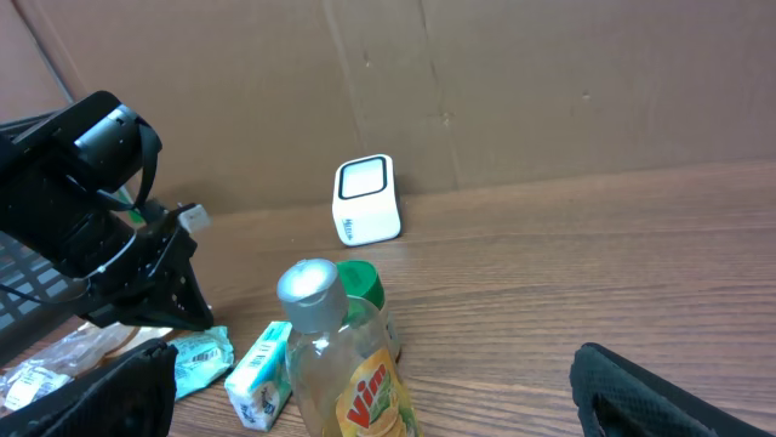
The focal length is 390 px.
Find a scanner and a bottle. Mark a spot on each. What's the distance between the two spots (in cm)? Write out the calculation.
Scanner: pixel (365, 199), depth ≈ 53.4 cm
Bottle: pixel (346, 364), depth ≈ 19.3 cm
Offset in the image plane ≈ 9.6 cm
Depth offset = 53.4 - 19.3 = 34.1 cm
Total distance = sqrt(offset in the image plane^2 + depth offset^2) = sqrt(9.6^2 + 34.1^2) = 35.4 cm
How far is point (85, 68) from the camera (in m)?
0.816
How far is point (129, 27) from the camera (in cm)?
72.4
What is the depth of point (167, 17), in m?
0.683
